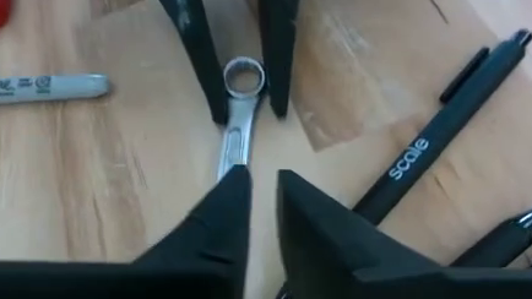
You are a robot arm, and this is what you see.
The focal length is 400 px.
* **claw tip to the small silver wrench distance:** 66 mm
